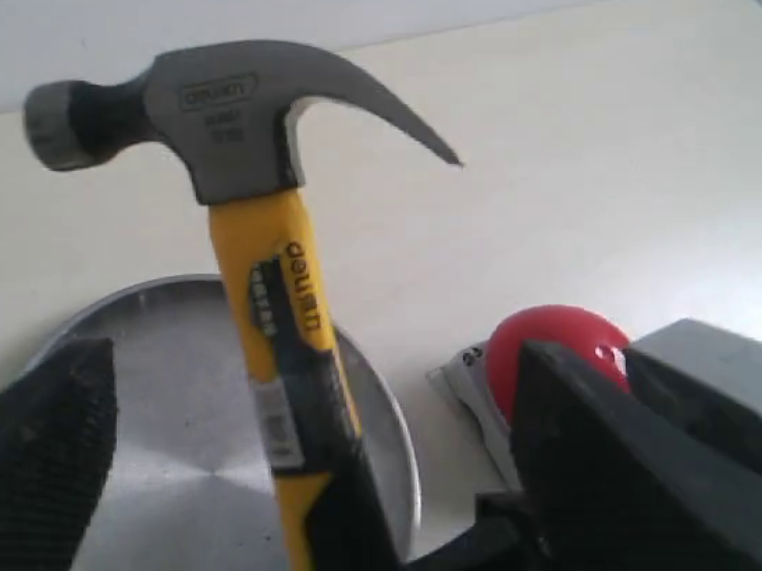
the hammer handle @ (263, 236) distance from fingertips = 0.047 metres
